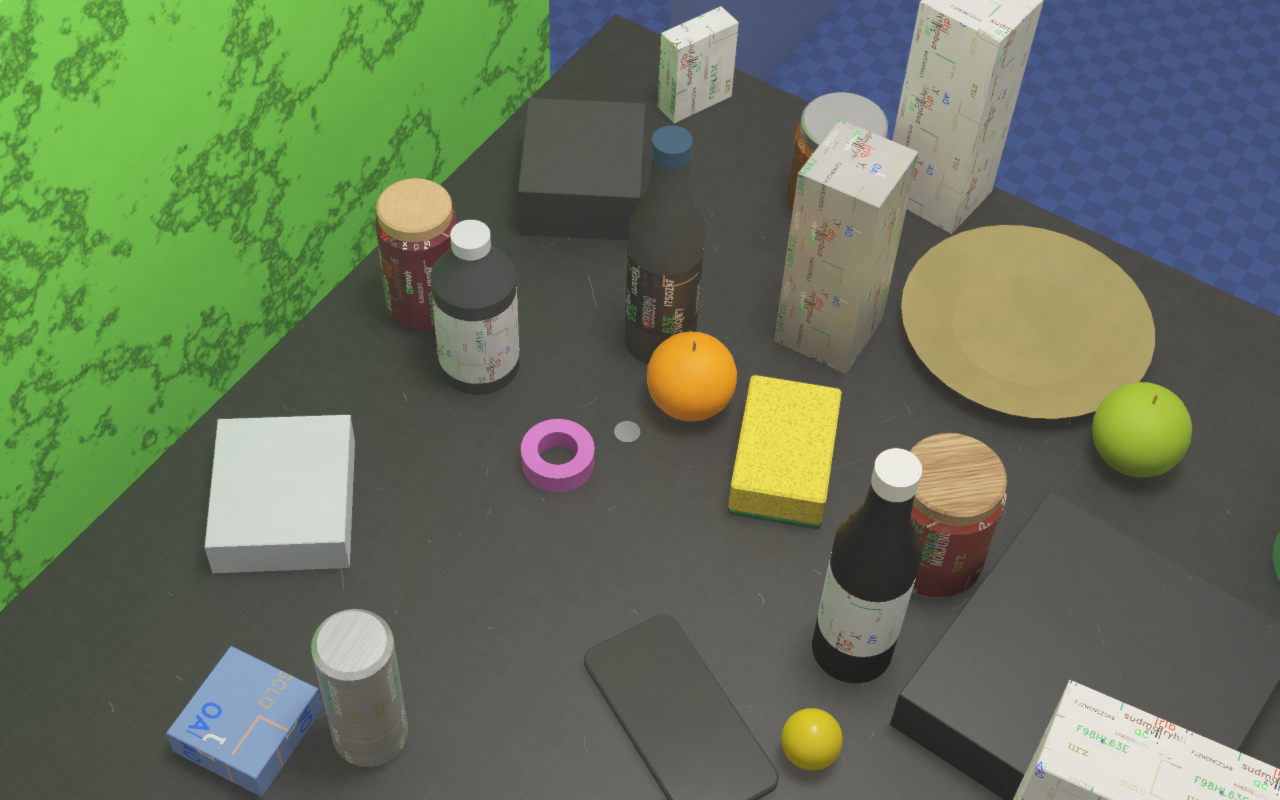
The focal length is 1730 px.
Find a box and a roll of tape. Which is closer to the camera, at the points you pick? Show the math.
Box: at (697, 64), depth ≈ 157.7 cm
Roll of tape: at (552, 472), depth ≈ 134.8 cm
Comparison: 134.8 < 157.7
Closer to the camera: roll of tape
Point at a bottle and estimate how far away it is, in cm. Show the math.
Location: (870, 575)
Opposite edges: (831, 555), (915, 576)
Apparent size = √((915 - 831)² + (576 - 555)²) = 87 px
Actual size ≈ 5.8 cm
Distance from the camera = focal length × actual size / apparent size = 1730 × 5.8 / 87 = 115.3 cm
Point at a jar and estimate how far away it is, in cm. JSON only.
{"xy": [955, 511], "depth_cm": 122.2}
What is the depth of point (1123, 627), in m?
1.245
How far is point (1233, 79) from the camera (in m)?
2.909
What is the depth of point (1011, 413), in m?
1.397
